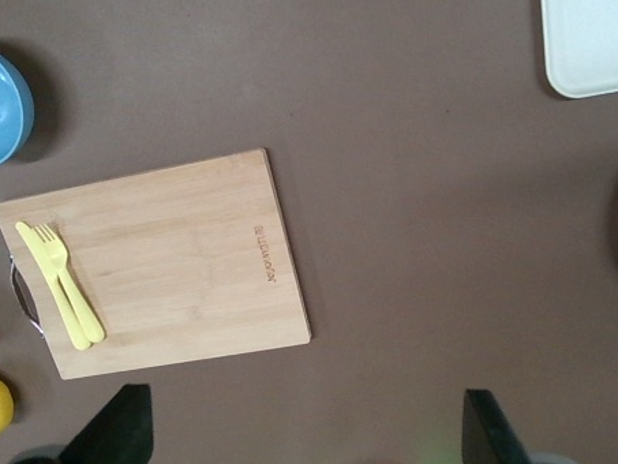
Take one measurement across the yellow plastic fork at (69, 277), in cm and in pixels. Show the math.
Real span ≈ 15.5 cm
Edges: (43, 224), (100, 340)
Span in the image = √((100 − 43)² + (340 − 224)²) = 129 px
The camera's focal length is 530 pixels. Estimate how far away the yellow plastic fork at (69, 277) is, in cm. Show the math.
Depth = focal length × real span / span in the image = 530 × 15.5 / 129 = 63.7 cm
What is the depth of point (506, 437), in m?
0.12
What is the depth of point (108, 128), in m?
0.59
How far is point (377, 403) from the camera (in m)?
0.67
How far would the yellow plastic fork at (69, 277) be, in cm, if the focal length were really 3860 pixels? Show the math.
Depth = focal length × real span / span in the image = 3860 × 15.5 / 129 = 463.8 cm
